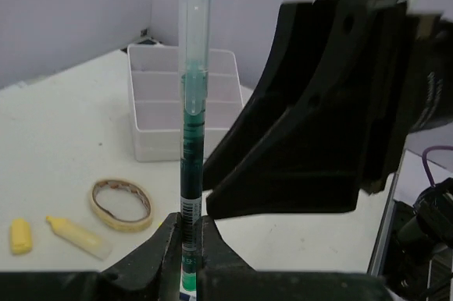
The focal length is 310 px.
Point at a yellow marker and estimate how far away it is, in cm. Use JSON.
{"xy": [22, 245], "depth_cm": 38.0}
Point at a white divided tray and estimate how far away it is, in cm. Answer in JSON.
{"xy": [154, 85], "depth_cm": 52.7}
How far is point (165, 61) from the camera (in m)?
0.546
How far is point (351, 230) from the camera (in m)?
0.521
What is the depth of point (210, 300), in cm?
3.3
